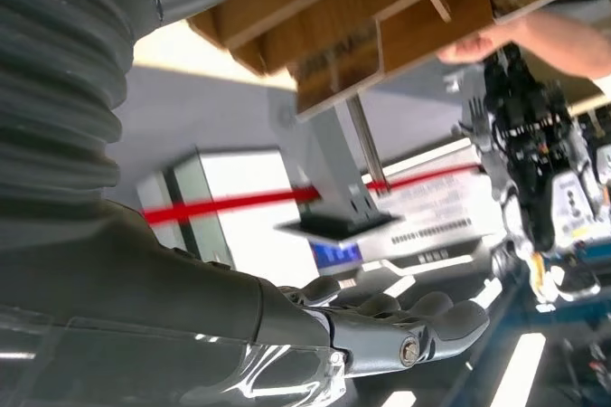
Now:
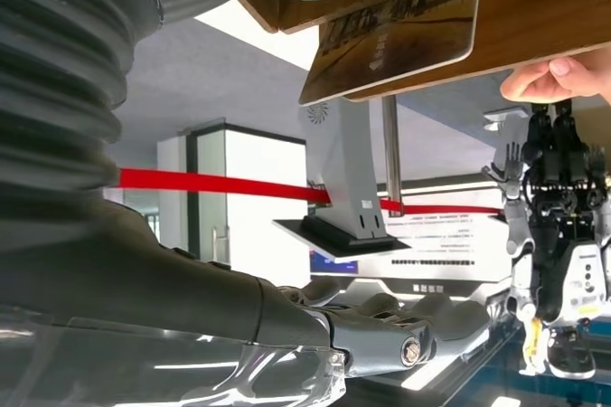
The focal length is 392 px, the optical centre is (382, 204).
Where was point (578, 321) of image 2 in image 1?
[574, 245]
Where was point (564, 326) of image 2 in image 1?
[561, 252]
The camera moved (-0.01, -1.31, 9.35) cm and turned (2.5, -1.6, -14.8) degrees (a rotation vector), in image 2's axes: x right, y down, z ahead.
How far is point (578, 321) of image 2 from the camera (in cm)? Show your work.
In image 1: (574, 245)
Lens distortion: small
Without the rotation = (574, 245) rotated by (-2.5, 1.6, 14.8) degrees = (570, 313)
Parallax in x = 570 − 578 = -8 px, too small to triangulate
Estimated depth ≈ 188.7 cm
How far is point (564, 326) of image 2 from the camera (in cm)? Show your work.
In image 1: (561, 252)
Lens distortion: small
Without the rotation = (561, 252) rotated by (-2.5, 1.6, 14.8) degrees = (555, 317)
Parallax in x = 555 − 564 = -9 px, too small to triangulate
Estimated depth ≈ 189.5 cm
